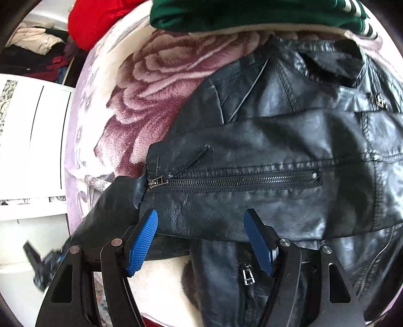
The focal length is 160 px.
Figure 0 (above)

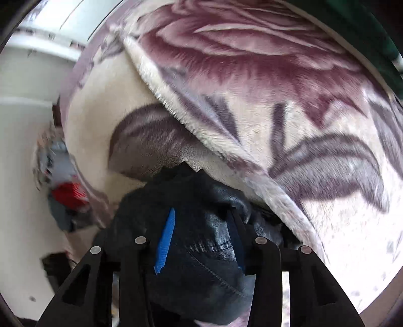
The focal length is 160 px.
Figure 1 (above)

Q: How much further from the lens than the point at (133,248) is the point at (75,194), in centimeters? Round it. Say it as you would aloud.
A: Ninety-nine centimetres.
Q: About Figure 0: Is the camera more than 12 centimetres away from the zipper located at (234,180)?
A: Yep.
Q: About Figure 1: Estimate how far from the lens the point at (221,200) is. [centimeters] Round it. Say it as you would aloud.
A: Eleven centimetres.
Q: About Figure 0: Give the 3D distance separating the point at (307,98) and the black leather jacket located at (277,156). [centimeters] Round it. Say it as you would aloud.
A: Eight centimetres.
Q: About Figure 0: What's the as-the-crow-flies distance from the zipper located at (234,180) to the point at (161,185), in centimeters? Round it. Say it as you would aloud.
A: Nine centimetres.
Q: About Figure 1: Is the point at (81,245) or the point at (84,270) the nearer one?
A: The point at (84,270).
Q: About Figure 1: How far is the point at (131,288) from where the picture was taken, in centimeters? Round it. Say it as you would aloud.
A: Four centimetres.
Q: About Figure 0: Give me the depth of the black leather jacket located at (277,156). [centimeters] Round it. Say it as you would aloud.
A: Fourteen centimetres.
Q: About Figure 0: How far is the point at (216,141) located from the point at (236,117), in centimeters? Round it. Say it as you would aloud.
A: Four centimetres.
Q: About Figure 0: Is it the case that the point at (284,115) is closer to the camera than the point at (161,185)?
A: Yep.
